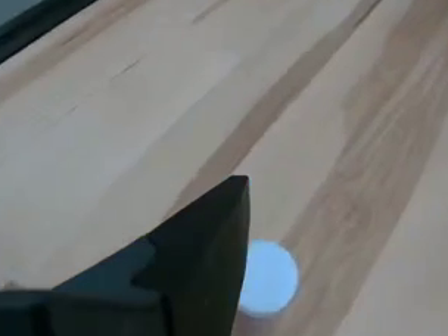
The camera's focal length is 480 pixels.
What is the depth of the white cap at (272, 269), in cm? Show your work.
Real size ≈ 2.5 cm
Edges: (265, 315), (277, 244)
Size in the image = √((277 − 265)² + (315 − 244)²) = 72 px
Distance = focal length × real size / size in the image = 480 × 2.5 / 72 = 16.7 cm
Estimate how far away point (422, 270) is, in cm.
25.7
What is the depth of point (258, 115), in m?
0.291
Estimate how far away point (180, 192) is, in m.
0.252
